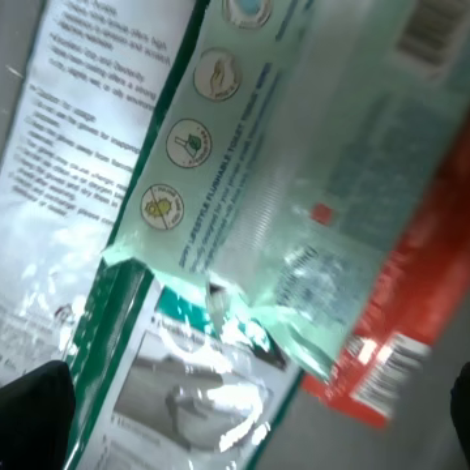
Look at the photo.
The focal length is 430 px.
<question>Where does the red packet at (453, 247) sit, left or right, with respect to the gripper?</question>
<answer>Right.</answer>
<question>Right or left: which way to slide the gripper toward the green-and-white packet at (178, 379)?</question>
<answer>From what I can see, left.</answer>
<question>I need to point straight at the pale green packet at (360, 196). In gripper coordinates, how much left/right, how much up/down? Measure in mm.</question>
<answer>In the gripper's own frame, pointing the fingers straight at the pale green packet at (360, 196) calls for a shift of 28 millimetres right and 32 millimetres up.</answer>
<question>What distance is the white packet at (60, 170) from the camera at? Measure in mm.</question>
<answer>About 148 millimetres from the camera.</answer>
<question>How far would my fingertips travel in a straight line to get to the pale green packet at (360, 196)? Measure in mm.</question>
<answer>The pale green packet at (360, 196) is 55 millimetres away.</answer>
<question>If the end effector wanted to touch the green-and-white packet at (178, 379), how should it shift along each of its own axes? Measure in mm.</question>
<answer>In the gripper's own frame, the offset from the fingertips to the green-and-white packet at (178, 379) is 29 millimetres left, 44 millimetres down and 46 millimetres forward.</answer>
